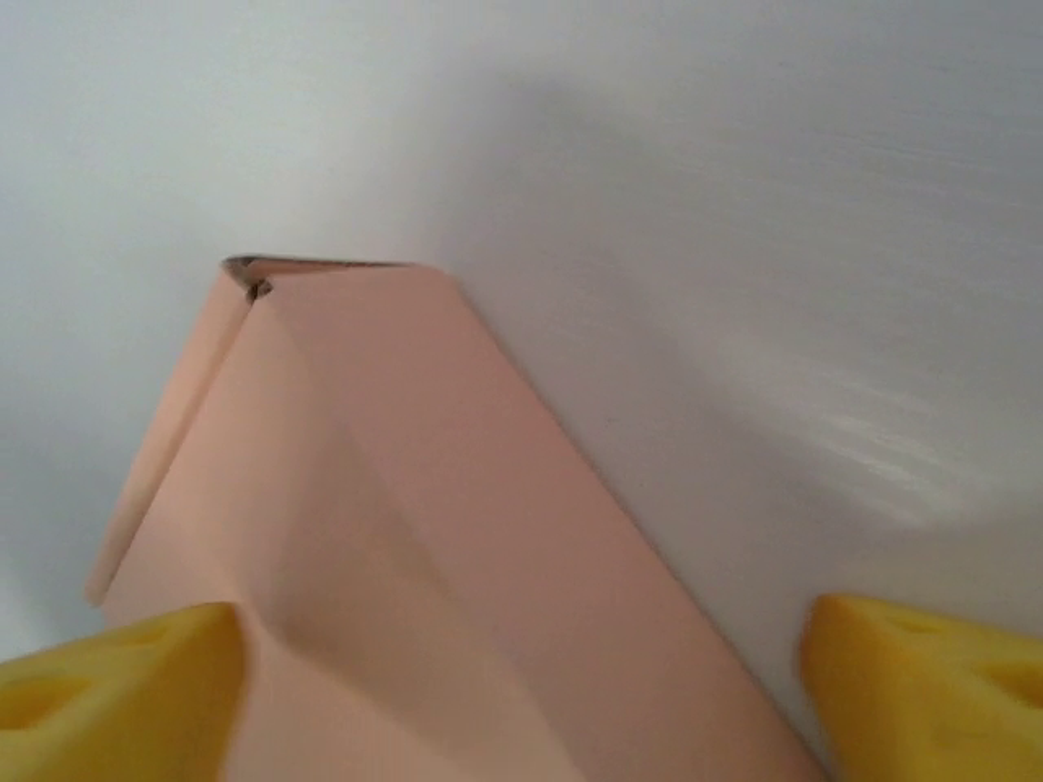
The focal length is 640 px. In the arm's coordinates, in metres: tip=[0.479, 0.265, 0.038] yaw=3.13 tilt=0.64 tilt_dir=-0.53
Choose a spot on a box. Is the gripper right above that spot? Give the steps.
Box: pixel (391, 538)
Spot straight below the gripper: (532, 630)
Error right in the image ≈ -0.009 m
Error up in the image ≈ 0.019 m
Image right, in the arm's axes = (cos(yaw), sin(yaw)) = (cos(3.13), sin(3.13)) = (-1.000, 0.012)
Image up, in the arm's axes = (-sin(yaw), cos(yaw)) = (-0.012, -1.000)
Move = error right * image right + error up * image up = -0.009 * (-1.000, 0.012) + 0.019 * (-0.012, -1.000) = (0.009, -0.019) m
Goal = tip + move = (0.479, 0.265) + (0.009, -0.019) = (0.488, 0.246) m
Length of the move = sqrt(0.009^2 + (-0.019)^2) = 0.021 m
Lined up (within 0.02 m)? 0.021 >= 0.02, so no
